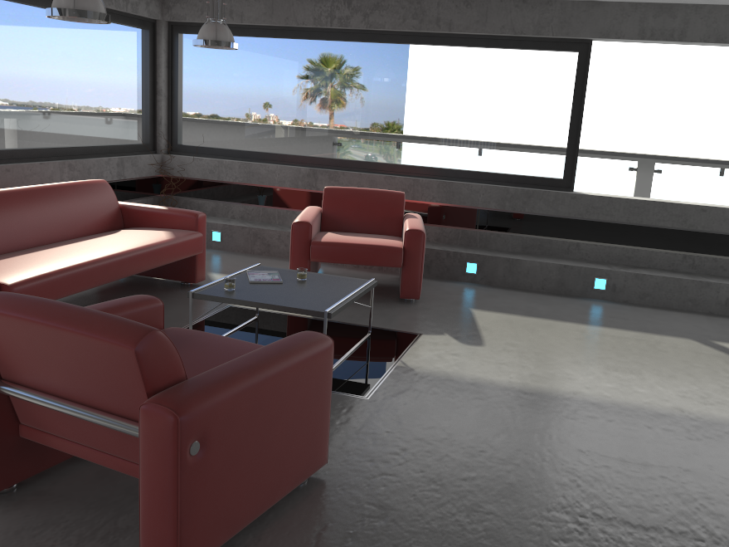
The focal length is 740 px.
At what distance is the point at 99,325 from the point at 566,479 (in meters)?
2.24

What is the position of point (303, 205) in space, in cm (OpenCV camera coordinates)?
(-69, -76, 829)

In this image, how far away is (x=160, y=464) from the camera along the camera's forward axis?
8.04ft

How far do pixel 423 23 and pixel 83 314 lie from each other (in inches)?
229

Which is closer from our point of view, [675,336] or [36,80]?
[675,336]

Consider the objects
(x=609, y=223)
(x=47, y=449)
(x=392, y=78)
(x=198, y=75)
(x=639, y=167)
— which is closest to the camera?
(x=47, y=449)

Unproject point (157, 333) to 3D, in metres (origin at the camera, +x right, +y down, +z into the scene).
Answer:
(-0.70, 0.20, 2.52)

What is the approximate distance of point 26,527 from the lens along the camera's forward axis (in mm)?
2854

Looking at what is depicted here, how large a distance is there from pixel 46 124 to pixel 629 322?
567 cm

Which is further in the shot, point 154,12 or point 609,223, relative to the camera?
point 154,12

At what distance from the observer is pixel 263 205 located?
27.7ft

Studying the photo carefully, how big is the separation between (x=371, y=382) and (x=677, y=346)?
8.79 feet

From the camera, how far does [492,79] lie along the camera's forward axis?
759 cm

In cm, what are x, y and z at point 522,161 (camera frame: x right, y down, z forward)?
(166, -117, 766)

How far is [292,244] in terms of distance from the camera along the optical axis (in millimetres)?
6444

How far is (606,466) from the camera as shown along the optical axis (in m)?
3.63

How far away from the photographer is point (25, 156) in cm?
677

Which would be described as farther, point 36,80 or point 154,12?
point 154,12

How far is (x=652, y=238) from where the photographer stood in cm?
724

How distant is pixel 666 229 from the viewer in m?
7.18

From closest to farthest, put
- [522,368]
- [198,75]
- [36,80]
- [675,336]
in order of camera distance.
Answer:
[522,368], [675,336], [36,80], [198,75]

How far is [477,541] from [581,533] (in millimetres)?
462

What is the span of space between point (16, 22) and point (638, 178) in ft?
23.7
